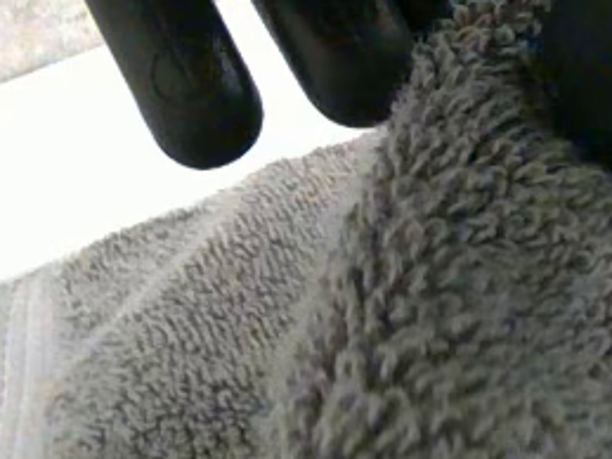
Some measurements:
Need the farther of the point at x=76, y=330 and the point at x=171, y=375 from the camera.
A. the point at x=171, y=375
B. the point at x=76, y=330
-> B. the point at x=76, y=330
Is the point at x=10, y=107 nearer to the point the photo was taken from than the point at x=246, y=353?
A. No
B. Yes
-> A. No
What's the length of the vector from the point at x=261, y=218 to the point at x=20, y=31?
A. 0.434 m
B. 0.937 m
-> A. 0.434 m
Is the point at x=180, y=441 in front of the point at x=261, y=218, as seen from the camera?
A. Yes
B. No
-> A. Yes
